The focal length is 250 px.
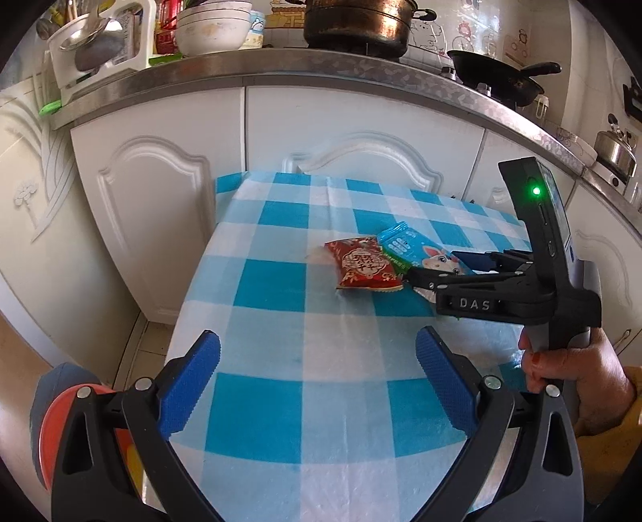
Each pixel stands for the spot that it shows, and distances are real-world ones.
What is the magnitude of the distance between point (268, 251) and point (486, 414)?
21.5cm

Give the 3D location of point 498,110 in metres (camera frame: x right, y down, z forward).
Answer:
(0.307, -0.256, 0.269)

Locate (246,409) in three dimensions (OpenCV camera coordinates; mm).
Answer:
(-43, 90, 126)

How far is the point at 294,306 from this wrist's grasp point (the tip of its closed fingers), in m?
0.06

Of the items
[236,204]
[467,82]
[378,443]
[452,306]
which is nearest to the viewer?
[378,443]

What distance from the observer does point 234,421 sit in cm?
11.9

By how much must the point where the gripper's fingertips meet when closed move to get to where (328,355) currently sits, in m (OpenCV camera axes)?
(0.008, 0.030, 0.032)

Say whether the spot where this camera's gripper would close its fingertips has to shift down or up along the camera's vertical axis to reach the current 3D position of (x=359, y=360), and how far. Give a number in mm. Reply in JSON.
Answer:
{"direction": "down", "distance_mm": 34}

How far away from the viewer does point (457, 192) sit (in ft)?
1.34

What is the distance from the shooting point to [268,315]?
0.593 ft

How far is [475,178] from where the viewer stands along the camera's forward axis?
1.273 feet

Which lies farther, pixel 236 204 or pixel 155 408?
pixel 236 204

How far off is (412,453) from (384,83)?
1.307 ft

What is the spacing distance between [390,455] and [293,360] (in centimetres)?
9.2

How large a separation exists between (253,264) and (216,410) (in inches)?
5.19

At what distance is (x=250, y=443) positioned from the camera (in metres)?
0.11

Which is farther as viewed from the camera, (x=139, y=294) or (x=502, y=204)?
(x=139, y=294)

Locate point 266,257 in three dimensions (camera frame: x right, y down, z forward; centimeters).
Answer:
(-4.8, -0.4, 22.8)

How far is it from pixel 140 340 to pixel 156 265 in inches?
16.46

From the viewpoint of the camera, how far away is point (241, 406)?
0.417ft

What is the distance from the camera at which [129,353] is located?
0.61 m

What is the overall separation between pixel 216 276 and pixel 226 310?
39mm

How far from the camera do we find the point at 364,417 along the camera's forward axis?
0.428ft

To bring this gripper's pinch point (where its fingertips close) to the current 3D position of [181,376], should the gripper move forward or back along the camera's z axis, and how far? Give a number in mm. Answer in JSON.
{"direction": "back", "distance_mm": 58}

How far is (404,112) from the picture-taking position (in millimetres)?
314

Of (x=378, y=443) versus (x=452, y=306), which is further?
(x=452, y=306)

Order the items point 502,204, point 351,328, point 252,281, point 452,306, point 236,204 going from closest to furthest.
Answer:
point 452,306 → point 351,328 → point 252,281 → point 236,204 → point 502,204
